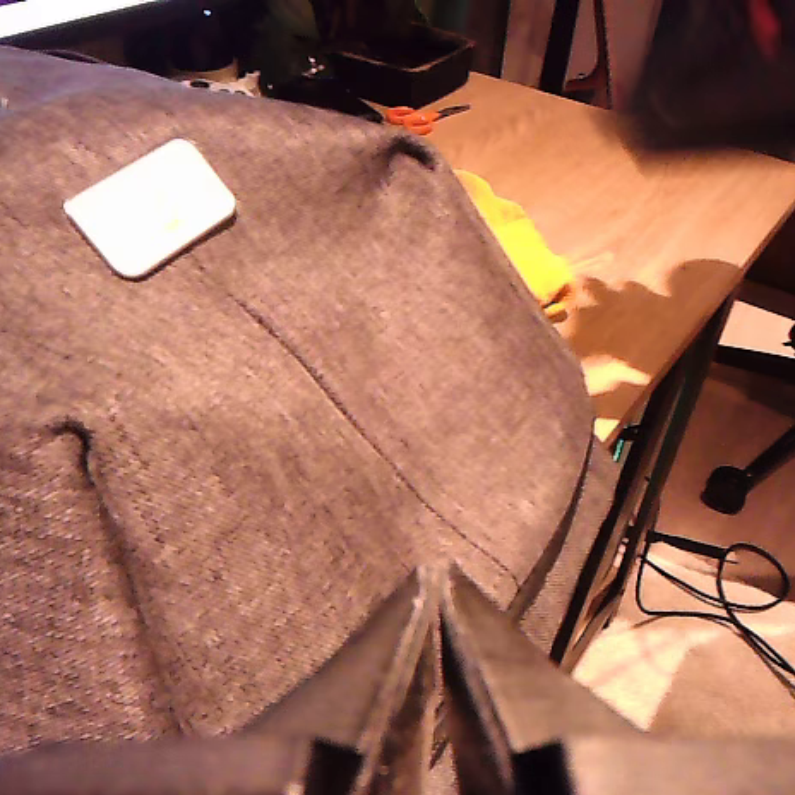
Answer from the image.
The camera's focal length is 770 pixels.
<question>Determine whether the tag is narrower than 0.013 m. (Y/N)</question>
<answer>N</answer>
